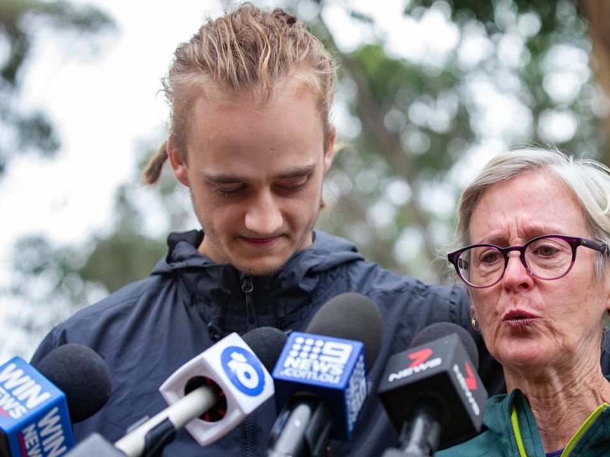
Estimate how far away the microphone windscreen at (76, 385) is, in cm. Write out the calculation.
Edge pixels: (58, 346), (100, 410)
True size: about 6.5 cm
Size in the image = sqrt((100 - 58)^2 + (410 - 346)^2) = 77 px
Focal length: about 2040 px
Depth = focal length * true size / size in the image = 2040 * 6.5 / 77 = 172.2 cm
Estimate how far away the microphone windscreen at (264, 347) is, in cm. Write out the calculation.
Edge pixels: (243, 334), (272, 371)
True size: about 4.1 cm
Size in the image = sqrt((272 - 243)^2 + (371 - 334)^2) = 47 px
Depth = focal length * true size / size in the image = 2040 * 4.1 / 47 = 178.0 cm
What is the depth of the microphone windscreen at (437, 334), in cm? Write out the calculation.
Edge pixels: (412, 341), (479, 363)
True size: about 6.3 cm
Size in the image = sqrt((479 - 412)^2 + (363 - 341)^2) = 71 px
Depth = focal length * true size / size in the image = 2040 * 6.3 / 71 = 181.0 cm
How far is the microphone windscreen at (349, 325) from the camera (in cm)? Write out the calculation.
Edge pixels: (316, 312), (380, 352)
True size: about 6.5 cm
Size in the image = sqrt((380 - 316)^2 + (352 - 312)^2) = 75 px
Depth = focal length * true size / size in the image = 2040 * 6.5 / 75 = 176.8 cm
